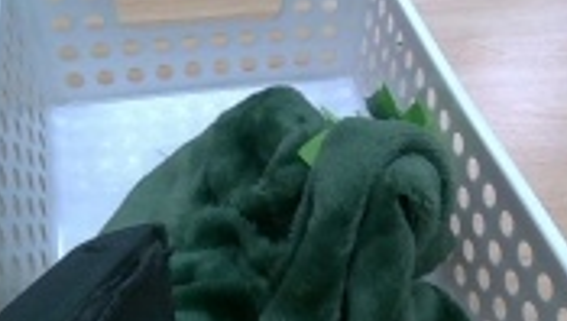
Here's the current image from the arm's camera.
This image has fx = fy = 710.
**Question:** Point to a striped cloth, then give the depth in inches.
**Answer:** The camera can't see the striped cloth from here.

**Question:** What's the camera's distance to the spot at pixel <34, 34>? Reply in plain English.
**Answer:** As far as I can tell, the spot at pixel <34, 34> is 13.3 inches from the camera.

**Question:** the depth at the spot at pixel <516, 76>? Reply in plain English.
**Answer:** As far as I can tell, the spot at pixel <516, 76> is 15.8 inches from the camera.

